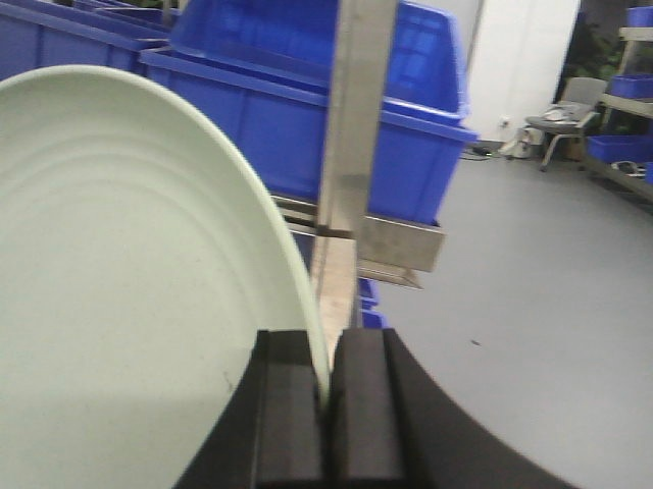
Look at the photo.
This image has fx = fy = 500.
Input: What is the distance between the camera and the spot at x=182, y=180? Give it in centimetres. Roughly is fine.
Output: 16 cm.
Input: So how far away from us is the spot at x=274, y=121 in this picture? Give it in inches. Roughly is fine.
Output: 27 in.
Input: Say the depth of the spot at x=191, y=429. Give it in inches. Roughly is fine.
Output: 6 in.
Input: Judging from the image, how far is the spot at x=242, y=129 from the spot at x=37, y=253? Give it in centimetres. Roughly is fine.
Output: 53 cm.
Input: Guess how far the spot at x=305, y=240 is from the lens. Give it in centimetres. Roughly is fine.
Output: 65 cm.
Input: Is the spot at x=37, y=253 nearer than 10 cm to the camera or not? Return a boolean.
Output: False
